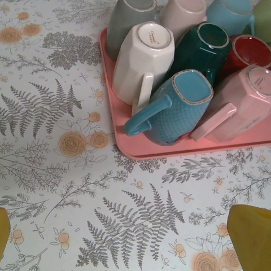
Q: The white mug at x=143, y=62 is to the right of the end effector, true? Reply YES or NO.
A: YES
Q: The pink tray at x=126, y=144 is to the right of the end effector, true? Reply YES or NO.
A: YES
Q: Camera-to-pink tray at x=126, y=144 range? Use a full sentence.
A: The camera is separated from the pink tray at x=126, y=144 by 34.0cm.
